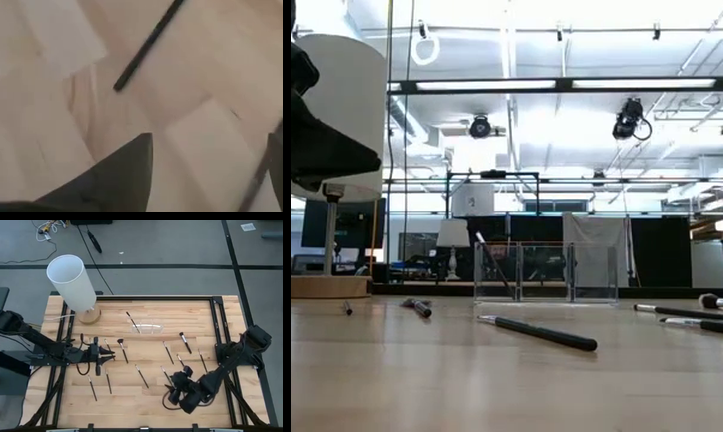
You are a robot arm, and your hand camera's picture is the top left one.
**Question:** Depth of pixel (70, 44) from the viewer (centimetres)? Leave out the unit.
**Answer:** 24.4

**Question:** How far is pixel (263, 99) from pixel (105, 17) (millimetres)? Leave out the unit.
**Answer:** 148

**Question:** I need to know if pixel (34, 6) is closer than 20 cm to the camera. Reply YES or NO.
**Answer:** NO

